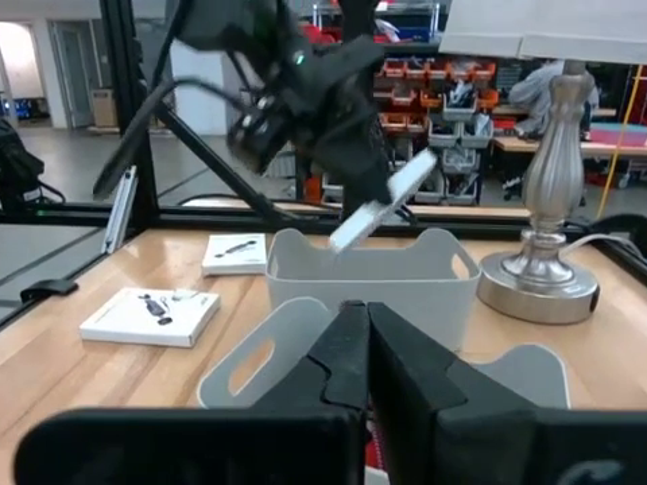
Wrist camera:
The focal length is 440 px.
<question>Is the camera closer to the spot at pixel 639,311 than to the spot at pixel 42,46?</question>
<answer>Yes</answer>
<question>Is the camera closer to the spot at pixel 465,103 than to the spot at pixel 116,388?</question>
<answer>No</answer>
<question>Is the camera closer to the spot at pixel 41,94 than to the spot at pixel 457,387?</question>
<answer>No</answer>
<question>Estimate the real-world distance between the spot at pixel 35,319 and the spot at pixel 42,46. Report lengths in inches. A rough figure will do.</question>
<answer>211 inches</answer>
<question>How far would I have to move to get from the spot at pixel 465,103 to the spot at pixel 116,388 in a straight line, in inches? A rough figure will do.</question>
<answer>78 inches</answer>
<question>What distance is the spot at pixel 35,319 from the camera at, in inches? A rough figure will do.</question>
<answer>18 inches</answer>
